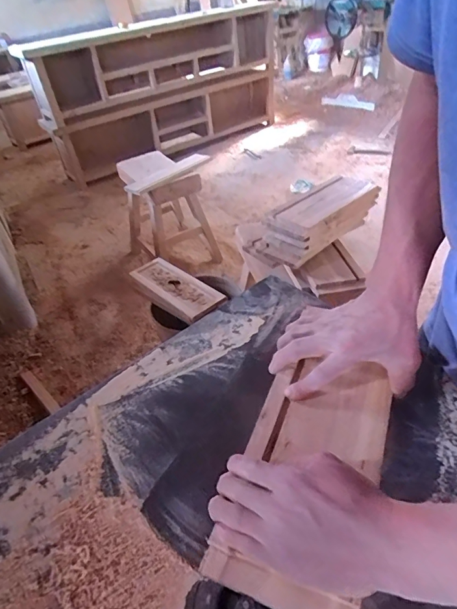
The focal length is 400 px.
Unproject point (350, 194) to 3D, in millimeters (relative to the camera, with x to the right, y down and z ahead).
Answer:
(324, -291, 1051)

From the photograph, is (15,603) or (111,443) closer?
(15,603)

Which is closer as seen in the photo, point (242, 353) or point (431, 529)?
point (431, 529)

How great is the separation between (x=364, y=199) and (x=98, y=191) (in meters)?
2.04

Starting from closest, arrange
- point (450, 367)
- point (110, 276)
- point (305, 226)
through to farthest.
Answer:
point (450, 367) → point (305, 226) → point (110, 276)

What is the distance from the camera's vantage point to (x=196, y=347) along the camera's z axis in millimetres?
568

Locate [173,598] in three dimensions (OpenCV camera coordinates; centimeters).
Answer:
(-4.7, 25.2, 34.0)

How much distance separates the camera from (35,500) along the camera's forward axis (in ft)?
1.38

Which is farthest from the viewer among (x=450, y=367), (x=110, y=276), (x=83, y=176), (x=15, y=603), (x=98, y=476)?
(x=83, y=176)

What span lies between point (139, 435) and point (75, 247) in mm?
2004

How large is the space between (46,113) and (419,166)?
252.4 centimetres

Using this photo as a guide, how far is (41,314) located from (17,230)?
2.340 ft

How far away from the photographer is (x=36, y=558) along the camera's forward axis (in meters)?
0.38

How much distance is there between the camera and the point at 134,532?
1.260 feet

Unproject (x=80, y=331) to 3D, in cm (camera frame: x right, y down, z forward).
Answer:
(-66.2, 12.0, 177.1)

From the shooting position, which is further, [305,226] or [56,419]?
[305,226]

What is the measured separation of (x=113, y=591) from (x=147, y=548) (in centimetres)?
4.1

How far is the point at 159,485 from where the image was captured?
1.366 feet

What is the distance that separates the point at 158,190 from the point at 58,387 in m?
0.87

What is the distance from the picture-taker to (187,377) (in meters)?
0.53

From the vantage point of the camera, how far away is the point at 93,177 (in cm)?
262.5

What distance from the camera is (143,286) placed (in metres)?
1.22

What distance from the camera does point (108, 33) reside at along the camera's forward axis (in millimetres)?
2198
